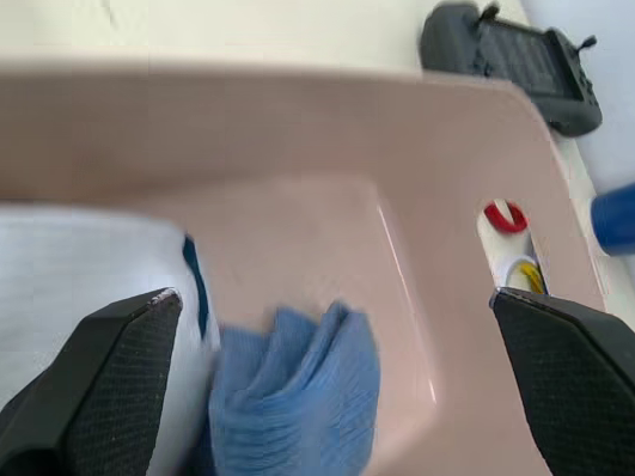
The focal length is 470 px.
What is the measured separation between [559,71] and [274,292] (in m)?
0.378

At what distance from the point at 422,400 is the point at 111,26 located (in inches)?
9.41

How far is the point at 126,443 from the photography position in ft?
0.232

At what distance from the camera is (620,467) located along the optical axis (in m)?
0.065

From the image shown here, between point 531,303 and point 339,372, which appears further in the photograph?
point 339,372

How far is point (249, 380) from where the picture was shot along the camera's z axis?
15.5 centimetres

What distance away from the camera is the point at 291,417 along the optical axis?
0.145 m

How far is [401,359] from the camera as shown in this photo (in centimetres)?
25.2

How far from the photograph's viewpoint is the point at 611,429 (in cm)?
6.6

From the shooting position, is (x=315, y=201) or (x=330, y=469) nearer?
(x=330, y=469)

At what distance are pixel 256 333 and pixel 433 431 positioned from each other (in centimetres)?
11.8

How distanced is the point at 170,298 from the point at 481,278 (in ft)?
0.616

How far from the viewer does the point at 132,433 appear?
7.3 cm

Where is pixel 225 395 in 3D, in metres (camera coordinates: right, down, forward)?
(-0.028, 0.048, 0.141)

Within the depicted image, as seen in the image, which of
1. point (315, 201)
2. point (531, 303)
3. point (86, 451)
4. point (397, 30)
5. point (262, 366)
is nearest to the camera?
point (86, 451)

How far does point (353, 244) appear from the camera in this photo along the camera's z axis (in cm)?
25.0

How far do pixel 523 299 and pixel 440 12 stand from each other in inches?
12.18

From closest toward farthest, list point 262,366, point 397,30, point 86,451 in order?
point 86,451
point 262,366
point 397,30

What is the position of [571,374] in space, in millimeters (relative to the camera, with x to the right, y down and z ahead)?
(40, 22, 75)

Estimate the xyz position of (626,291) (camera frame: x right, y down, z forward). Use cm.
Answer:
(31.4, 5.4, 48.2)

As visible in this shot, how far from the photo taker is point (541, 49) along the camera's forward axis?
43.0 cm

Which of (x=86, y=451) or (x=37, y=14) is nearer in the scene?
(x=86, y=451)
